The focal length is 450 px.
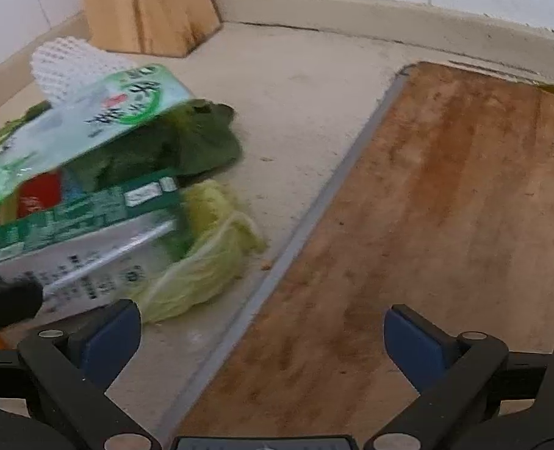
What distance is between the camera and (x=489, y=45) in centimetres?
35.8

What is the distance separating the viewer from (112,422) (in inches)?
2.43

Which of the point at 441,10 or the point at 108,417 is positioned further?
the point at 441,10

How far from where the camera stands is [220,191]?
0.270 metres

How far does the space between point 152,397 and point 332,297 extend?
102 mm

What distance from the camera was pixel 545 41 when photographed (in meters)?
0.325

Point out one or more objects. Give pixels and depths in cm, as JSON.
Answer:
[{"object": "wooden cutting board", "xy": [540, 233], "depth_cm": 21.5}, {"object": "beige worktop", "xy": [297, 97], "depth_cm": 36.8}]

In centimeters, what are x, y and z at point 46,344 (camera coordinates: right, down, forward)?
(-4.7, 2.5, 8.3)

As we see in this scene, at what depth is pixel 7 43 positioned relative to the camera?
45.7cm

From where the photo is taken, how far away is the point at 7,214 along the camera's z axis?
0.809 ft

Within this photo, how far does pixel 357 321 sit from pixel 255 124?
0.198 m

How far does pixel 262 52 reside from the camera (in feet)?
1.417

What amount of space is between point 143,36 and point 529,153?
399 mm

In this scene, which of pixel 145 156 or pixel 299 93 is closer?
pixel 145 156

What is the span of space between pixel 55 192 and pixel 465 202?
0.794 ft

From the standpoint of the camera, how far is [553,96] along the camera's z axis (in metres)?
0.287

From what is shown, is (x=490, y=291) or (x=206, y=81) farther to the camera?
(x=206, y=81)

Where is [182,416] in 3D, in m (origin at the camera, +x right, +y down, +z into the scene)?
(-0.043, 0.088, 0.194)
